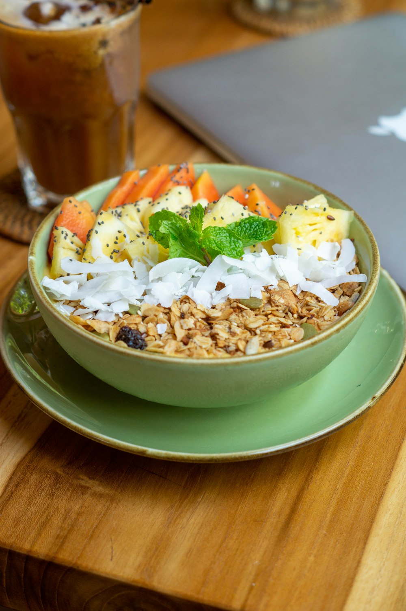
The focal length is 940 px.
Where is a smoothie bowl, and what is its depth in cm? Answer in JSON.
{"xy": [204, 281], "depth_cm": 43.6}
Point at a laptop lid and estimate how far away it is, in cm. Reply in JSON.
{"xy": [312, 116], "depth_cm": 62.4}
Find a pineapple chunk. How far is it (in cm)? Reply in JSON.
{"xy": [313, 223], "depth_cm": 46.0}
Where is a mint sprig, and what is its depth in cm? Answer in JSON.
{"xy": [208, 236], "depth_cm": 44.3}
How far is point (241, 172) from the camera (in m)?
0.504
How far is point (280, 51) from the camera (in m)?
0.701
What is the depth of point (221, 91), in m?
0.651
